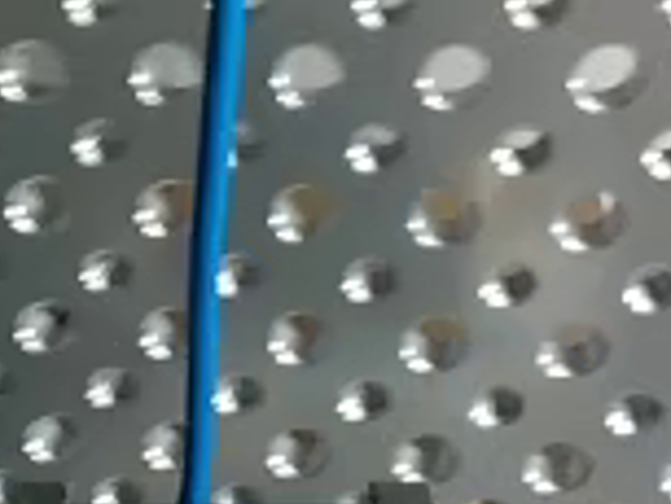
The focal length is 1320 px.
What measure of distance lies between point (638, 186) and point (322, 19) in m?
0.050

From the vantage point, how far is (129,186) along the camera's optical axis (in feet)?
0.637

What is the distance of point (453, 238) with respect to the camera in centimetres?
19.5

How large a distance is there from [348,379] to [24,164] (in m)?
0.059

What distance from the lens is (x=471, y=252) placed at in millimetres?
195

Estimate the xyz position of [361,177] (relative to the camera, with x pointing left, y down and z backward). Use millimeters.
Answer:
(-4, -11, -192)

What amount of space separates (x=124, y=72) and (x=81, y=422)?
0.058 metres

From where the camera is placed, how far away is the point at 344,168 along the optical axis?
19.2 cm

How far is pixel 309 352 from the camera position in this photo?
20.3cm

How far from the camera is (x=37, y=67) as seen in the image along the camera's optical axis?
0.621ft

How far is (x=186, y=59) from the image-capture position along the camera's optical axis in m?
0.187

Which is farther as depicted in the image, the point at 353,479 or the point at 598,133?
the point at 353,479

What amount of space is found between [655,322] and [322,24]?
0.212 ft

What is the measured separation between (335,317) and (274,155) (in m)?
0.027

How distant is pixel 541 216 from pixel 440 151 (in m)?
0.017

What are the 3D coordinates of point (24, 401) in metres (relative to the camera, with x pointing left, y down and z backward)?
(0.050, 0.024, -0.208)

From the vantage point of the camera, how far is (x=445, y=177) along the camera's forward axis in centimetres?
19.1

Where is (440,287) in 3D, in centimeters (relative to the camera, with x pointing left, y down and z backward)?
(-1.5, 0.5, -19.8)

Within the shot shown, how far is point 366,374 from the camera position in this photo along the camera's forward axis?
0.666 feet
